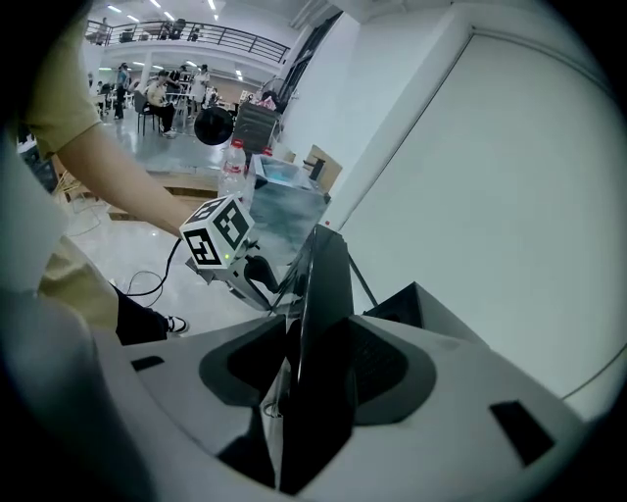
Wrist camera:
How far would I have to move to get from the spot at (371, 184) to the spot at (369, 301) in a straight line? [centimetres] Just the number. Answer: 89.1
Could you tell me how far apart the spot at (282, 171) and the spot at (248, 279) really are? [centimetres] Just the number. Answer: 112.5
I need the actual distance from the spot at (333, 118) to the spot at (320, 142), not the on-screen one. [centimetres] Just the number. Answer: 24.7
